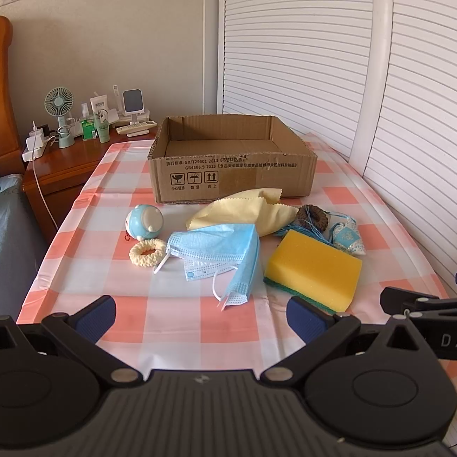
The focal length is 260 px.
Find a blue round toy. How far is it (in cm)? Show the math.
Position in the image: (145, 221)
Edge pixels: (134, 238), (153, 206)
Size in the image = sqrt((153 - 134)^2 + (238 - 206)^2) = 37 px
True size: about 4.5 cm
Distance = focal length * true size / size in the image = 260 * 4.5 / 37 = 31.6 cm
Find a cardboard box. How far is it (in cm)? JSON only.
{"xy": [209, 158], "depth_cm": 34.9}
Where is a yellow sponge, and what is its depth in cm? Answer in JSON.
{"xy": [309, 267], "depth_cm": 25.5}
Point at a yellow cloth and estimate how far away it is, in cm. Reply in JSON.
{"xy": [258, 207], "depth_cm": 31.6}
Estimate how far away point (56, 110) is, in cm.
68.9
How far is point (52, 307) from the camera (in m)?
0.253
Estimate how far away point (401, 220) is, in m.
0.448
